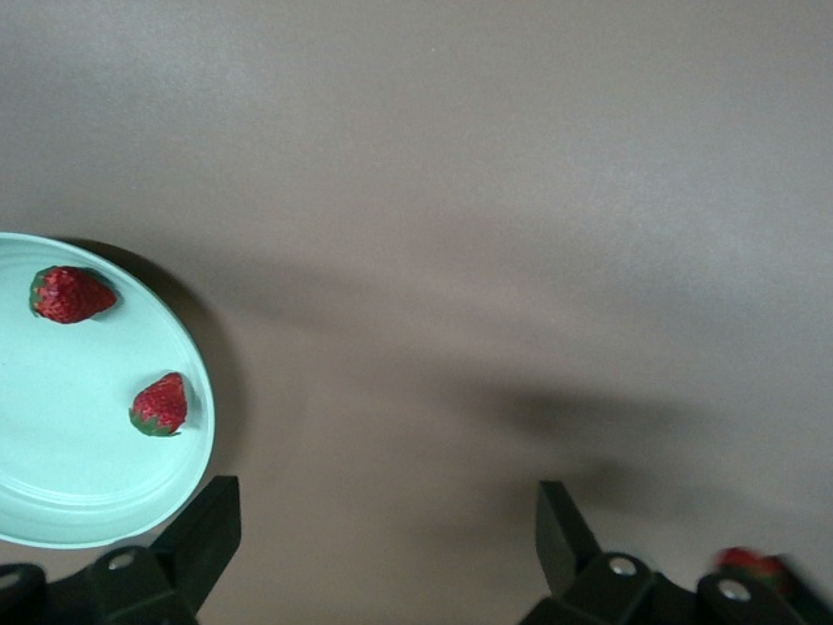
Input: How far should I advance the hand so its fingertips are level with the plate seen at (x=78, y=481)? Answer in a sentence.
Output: The forward offset of the plate seen at (x=78, y=481) from the gripper's fingertips along the gripper's pointing direction is 15 cm.
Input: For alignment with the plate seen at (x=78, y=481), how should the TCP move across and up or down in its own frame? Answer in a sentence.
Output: Aligning the claw with the plate seen at (x=78, y=481) in the tool frame takes 21 cm left and 6 cm down.
